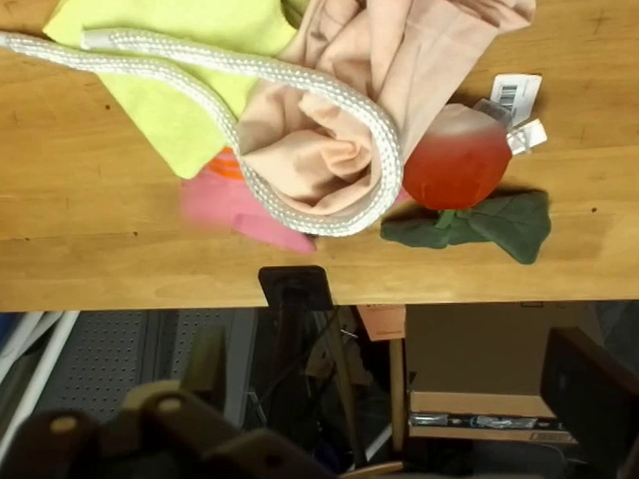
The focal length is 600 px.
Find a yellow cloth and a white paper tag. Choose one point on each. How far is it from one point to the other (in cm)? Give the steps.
Yellow cloth: at (223, 6), depth ≈ 39.6 cm
White paper tag: at (515, 88), depth ≈ 44.8 cm
Gap in the image plane ≈ 21.9 cm
Depth gap = 44.8 - 39.6 = 5.2 cm
Distance = √(gap in the image plane² + depth gap²) = √(21.9² + 5.2²) = 22.5 cm
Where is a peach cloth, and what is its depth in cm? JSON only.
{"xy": [403, 23], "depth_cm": 35.3}
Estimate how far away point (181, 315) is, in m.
1.501
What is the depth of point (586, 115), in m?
0.462
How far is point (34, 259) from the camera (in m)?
0.716
